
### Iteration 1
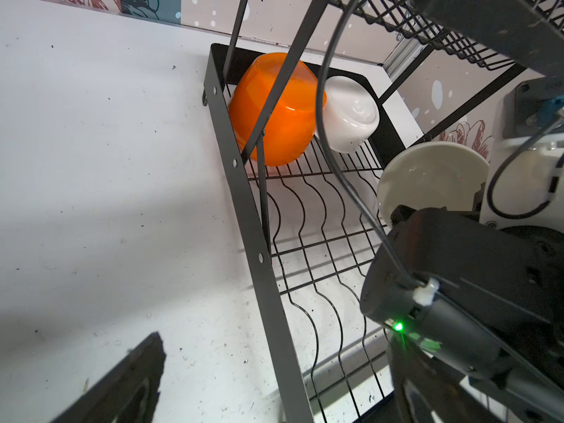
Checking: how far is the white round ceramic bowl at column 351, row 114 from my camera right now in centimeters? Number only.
33.4

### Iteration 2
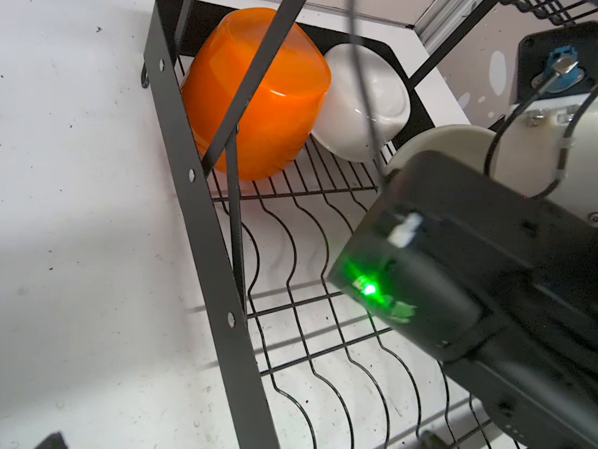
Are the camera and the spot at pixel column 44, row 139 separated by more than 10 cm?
Yep

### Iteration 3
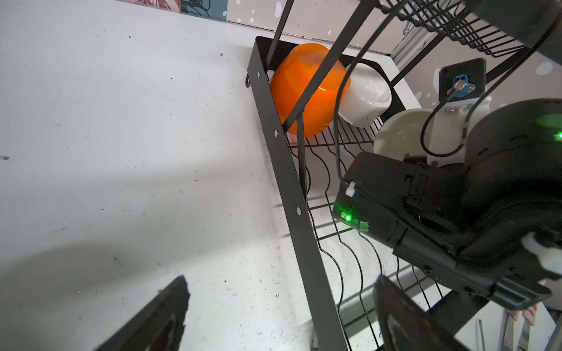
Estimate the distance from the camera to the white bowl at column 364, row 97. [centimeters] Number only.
32.5
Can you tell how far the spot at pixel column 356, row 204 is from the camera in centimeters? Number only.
17.5
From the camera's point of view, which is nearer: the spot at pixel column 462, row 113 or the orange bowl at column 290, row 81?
spot at pixel column 462, row 113
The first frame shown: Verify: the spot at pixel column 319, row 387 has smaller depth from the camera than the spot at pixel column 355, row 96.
Yep
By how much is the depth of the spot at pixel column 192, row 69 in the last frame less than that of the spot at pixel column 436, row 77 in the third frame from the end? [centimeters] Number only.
28.9
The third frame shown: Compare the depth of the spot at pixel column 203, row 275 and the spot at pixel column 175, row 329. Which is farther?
spot at pixel column 203, row 275
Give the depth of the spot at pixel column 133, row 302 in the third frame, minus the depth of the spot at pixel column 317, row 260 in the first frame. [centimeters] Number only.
-12.2
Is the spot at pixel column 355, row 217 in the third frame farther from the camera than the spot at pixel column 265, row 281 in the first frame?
Nope
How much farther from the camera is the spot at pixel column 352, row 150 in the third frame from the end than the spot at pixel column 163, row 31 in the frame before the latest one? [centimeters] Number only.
10.4
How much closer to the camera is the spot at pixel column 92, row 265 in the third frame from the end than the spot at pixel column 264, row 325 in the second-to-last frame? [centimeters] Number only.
7.5
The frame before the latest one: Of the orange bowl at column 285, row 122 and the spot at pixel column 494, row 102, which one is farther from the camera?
spot at pixel column 494, row 102
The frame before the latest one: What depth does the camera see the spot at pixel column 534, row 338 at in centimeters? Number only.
14.4
